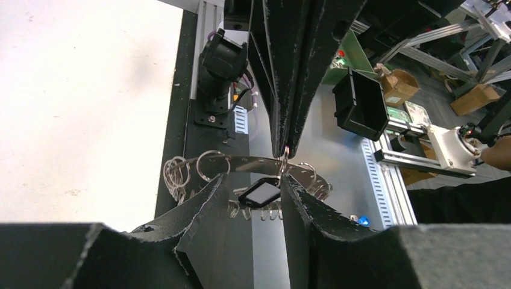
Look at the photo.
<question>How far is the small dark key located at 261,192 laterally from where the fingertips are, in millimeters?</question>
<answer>Close to 4 millimetres to the right.</answer>
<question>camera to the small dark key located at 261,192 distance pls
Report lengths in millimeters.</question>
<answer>Its depth is about 169 millimetres.</answer>
